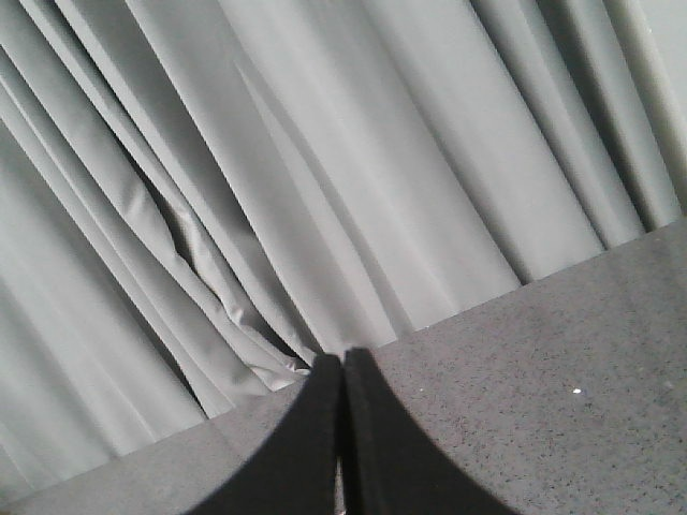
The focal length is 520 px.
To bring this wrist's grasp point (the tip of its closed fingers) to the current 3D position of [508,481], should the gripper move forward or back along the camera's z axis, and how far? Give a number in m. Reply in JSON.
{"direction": "forward", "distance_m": 0.298}

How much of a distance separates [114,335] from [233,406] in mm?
213

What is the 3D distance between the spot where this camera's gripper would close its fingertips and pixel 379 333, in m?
0.660

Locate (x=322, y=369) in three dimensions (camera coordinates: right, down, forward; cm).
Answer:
(-0.5, 2.4, 10.2)

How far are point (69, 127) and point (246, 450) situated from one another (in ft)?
1.596

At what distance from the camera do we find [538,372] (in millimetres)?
517

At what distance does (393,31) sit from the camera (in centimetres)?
65.2

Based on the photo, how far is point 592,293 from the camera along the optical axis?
0.598 metres

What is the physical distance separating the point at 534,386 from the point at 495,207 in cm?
26.1

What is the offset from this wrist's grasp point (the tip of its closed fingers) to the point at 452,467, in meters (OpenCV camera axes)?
(0.014, -0.002, -0.045)

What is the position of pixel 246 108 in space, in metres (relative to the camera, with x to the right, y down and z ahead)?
(-0.135, -0.184, 0.704)

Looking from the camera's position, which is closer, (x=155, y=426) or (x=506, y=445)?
(x=506, y=445)

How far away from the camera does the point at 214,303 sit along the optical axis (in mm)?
751

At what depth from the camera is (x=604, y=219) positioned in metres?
0.664

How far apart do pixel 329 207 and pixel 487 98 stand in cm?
25.1

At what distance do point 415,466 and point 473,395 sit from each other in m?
0.497

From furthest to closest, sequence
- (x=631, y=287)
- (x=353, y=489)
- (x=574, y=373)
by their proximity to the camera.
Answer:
(x=631, y=287) > (x=574, y=373) > (x=353, y=489)

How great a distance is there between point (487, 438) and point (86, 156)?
2.007 feet

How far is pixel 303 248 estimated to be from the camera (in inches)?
28.93

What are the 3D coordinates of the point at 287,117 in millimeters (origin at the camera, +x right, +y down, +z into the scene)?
(-82, -175, 714)

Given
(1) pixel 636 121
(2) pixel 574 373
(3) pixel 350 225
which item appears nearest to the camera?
(2) pixel 574 373

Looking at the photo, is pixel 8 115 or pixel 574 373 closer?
pixel 574 373

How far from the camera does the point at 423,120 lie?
2.235 feet

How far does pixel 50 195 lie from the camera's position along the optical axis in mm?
783

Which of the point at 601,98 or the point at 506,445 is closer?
the point at 506,445

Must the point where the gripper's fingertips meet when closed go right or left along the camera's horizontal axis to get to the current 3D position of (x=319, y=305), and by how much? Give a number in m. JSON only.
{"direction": "left", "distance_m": 0.041}

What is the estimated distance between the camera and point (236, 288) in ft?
2.436
